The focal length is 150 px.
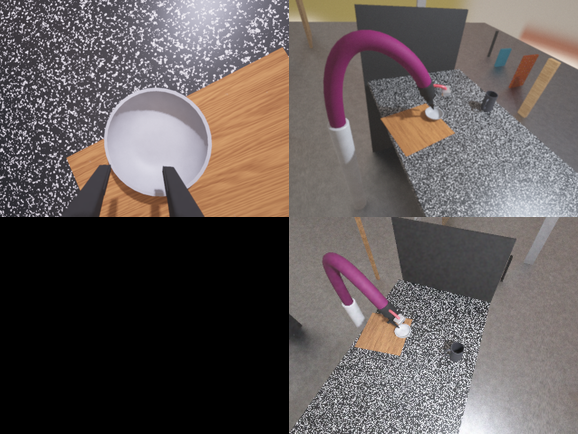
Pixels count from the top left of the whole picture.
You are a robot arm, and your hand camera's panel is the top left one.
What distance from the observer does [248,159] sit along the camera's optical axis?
0.153 m

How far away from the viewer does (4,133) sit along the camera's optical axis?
209mm

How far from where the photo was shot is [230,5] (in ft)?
0.530

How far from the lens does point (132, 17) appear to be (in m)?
0.181

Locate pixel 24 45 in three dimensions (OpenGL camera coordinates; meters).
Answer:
(-0.160, 0.084, -0.207)

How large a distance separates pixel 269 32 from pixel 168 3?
108mm

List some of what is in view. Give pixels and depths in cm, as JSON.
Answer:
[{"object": "bowl", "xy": [157, 139], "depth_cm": 16.6}]

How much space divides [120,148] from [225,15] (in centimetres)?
18.0

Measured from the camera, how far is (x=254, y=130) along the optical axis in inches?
6.02

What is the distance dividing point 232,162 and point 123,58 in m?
0.162

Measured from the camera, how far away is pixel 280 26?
15.3 cm

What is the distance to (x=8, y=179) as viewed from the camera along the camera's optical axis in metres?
0.206

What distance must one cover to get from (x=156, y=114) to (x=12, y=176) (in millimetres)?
210

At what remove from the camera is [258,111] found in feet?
0.501

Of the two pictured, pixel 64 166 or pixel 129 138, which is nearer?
pixel 129 138

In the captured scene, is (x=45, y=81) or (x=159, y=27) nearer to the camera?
(x=159, y=27)

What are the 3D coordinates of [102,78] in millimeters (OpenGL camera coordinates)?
(-51, 36, -186)

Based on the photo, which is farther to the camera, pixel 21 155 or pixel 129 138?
pixel 21 155
